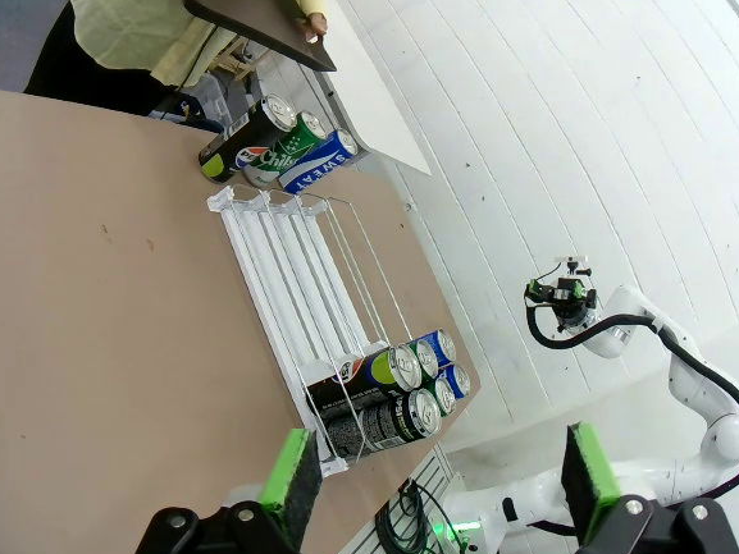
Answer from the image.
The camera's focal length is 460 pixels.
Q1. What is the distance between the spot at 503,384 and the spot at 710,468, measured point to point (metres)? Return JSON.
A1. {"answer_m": 1.33}

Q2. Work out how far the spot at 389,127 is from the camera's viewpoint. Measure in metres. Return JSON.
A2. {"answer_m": 1.52}

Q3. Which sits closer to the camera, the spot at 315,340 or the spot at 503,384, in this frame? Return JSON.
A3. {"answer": "spot at 315,340"}

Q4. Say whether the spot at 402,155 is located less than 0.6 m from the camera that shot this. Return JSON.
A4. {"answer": false}

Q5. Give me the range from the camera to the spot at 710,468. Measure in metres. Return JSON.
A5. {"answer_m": 0.63}

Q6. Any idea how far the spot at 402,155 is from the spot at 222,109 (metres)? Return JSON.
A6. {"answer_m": 1.41}

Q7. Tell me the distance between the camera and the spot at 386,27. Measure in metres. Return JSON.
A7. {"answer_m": 2.13}

